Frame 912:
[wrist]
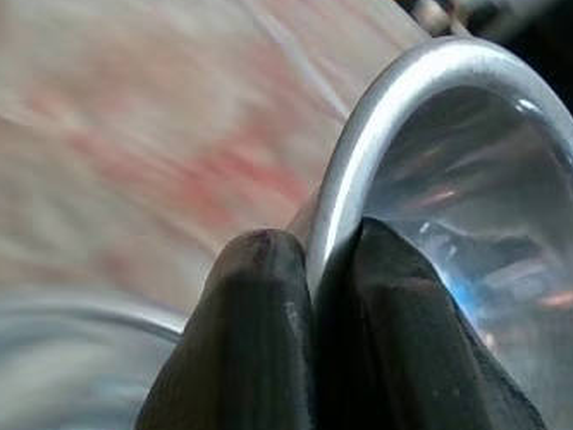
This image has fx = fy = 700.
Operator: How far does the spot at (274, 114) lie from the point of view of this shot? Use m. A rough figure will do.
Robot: Around 0.42 m
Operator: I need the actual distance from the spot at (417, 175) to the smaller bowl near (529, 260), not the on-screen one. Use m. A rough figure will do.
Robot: Around 0.04 m
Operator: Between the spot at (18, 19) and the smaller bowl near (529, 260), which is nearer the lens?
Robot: The smaller bowl near (529, 260)
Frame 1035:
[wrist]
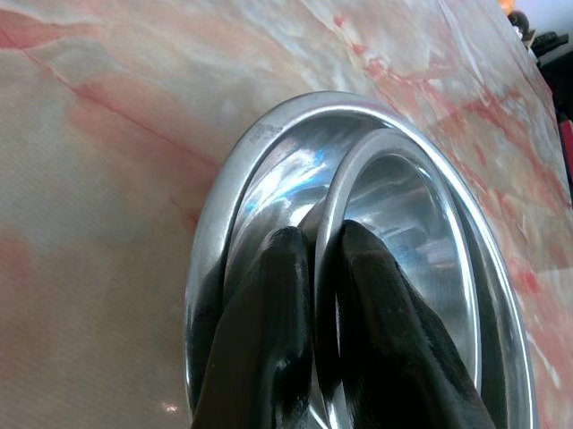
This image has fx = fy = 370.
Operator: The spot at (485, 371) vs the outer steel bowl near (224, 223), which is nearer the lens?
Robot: The outer steel bowl near (224, 223)
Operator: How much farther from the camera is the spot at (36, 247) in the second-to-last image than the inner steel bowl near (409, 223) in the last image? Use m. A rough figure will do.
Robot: 0.07 m
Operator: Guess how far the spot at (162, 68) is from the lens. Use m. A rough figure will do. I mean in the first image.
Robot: Around 0.36 m
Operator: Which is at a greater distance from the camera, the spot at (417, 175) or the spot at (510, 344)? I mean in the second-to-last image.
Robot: The spot at (510, 344)
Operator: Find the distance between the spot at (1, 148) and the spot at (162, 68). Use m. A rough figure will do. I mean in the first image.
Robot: Around 0.13 m
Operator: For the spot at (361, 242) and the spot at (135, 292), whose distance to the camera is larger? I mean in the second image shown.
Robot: The spot at (135, 292)
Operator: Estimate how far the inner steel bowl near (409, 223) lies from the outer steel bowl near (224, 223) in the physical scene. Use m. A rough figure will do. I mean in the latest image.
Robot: Around 0.10 m
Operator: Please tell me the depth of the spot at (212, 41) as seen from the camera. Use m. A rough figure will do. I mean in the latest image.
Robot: Around 0.17 m
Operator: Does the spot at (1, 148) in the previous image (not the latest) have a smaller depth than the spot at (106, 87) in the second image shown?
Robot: No
